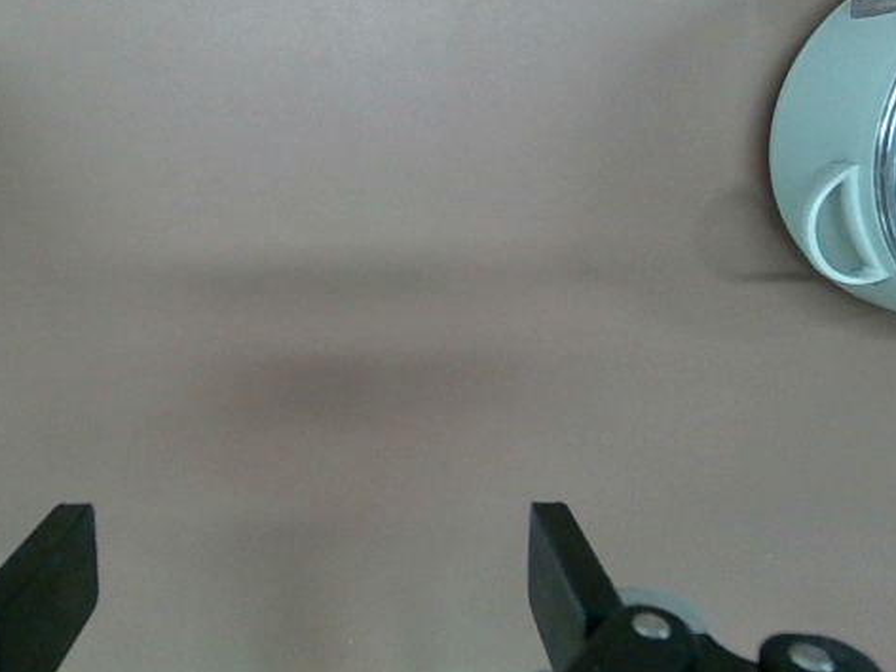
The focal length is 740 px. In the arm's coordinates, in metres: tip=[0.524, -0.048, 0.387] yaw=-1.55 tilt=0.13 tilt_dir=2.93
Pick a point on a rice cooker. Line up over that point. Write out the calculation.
Rice cooker: pixel (868, 120)
Spot straight below the gripper: (363, 211)
Error right in the picture ≈ 0.290 m
Error up in the picture ≈ 0.070 m
Picture right, in the arm's axes = (cos(yaw), sin(yaw)) = (cos(-1.55), sin(-1.55)) = (0.021, -1.000)
Picture up, in the arm's axes = (-sin(yaw), cos(yaw)) = (1.000, 0.021)
Move = error right · picture right + error up · picture up = 0.290 · (0.021, -1.000) + 0.070 · (1.000, 0.021) = (0.076, -0.289) m
New position = tip + move = (0.524, -0.048) + (0.076, -0.289) = (0.600, -0.337) m
Length of the move = √(0.076² + (-0.289)²) = 0.299 m
Lined up before moving (within 0.02 m)? 0.299 ≥ 0.02, so no
